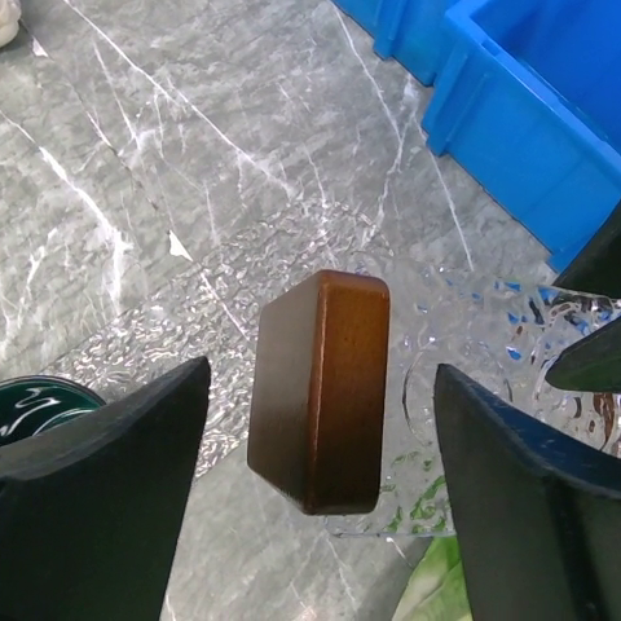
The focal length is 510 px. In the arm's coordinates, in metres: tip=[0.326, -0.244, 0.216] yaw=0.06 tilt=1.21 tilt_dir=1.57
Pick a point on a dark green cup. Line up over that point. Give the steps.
Dark green cup: pixel (16, 408)
Spot straight below the gripper: (321, 373)
Offset right in the picture ≈ -0.142 m
Offset up in the picture ≈ 0.004 m
Picture right, in the arm's axes = (cos(yaw), sin(yaw)) = (cos(0.06), sin(0.06)) = (0.998, 0.060)
Picture up, in the arm's axes = (-sin(yaw), cos(yaw)) = (-0.060, 0.998)
Move = offset right * picture right + offset up * picture up = -0.142 * (0.998, 0.060) + 0.004 * (-0.060, 0.998) = (-0.142, -0.005) m
Goal = tip + move = (0.326, -0.244) + (-0.142, -0.005) = (0.184, -0.249) m
Distance to move = sqrt((-0.142)^2 + (-0.005)^2) = 0.142 m
Lined up already (within 0.02 m)? 0.142 >= 0.02, so no
